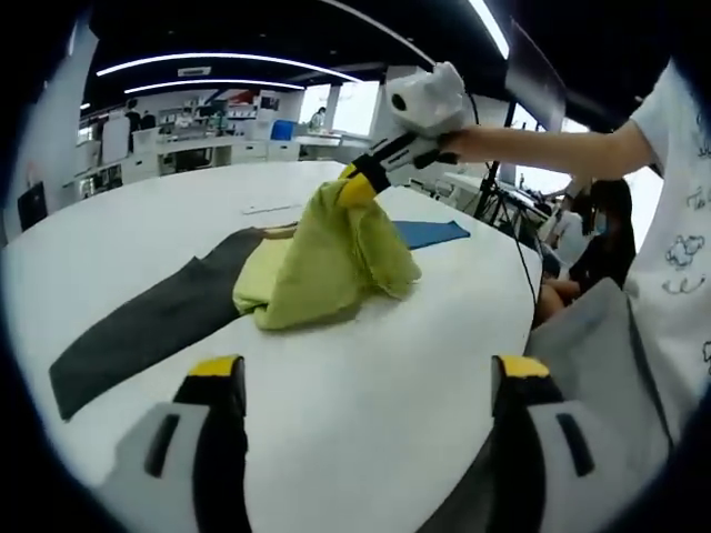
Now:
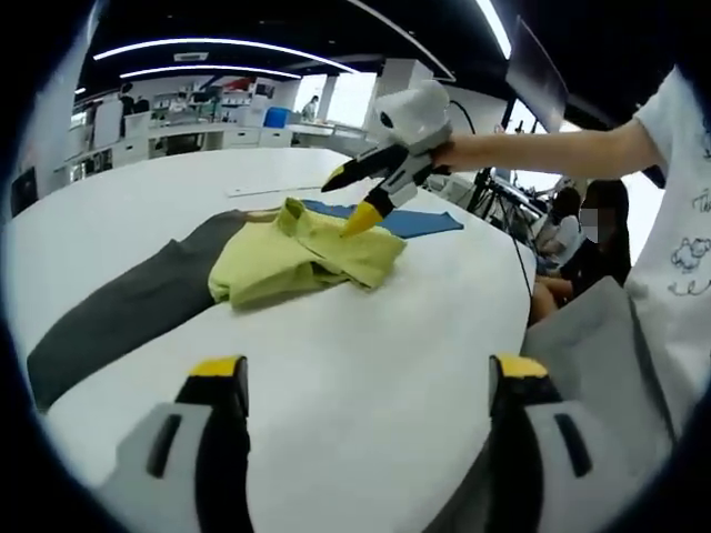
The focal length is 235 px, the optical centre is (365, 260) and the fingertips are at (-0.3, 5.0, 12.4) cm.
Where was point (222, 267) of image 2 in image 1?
[245, 281]
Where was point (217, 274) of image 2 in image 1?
[240, 289]
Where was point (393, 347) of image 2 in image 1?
[408, 353]
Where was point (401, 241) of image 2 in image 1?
[412, 253]
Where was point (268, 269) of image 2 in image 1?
[289, 283]
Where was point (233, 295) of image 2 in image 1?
[258, 308]
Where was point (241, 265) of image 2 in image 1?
[263, 280]
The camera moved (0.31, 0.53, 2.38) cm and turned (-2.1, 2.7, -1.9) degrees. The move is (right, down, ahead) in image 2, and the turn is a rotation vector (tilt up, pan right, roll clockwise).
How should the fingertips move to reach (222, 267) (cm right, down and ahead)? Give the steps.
Same point in image 1: (245, 281)
Lens distortion: too large to triangulate
Depth ≈ 24.7 cm
Right of the camera ≈ -17.3 cm
Down from the camera ≈ 0.8 cm
From the fingertips = (right, down, depth) - fingertips = (-17.3, 0.8, 24.7) - (-0.3, 5.0, 12.4) = (-17.0, -4.2, 12.3) cm
Between the fingers? no
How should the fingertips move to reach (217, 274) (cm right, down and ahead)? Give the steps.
Same point in image 1: (240, 289)
Lens distortion: too large to triangulate
Depth ≈ 23.0 cm
Right of the camera ≈ -17.0 cm
Down from the camera ≈ 1.6 cm
From the fingertips = (right, down, depth) - fingertips = (-17.0, 1.6, 23.0) - (-0.3, 5.0, 12.4) = (-16.7, -3.4, 10.6) cm
Between the fingers? no
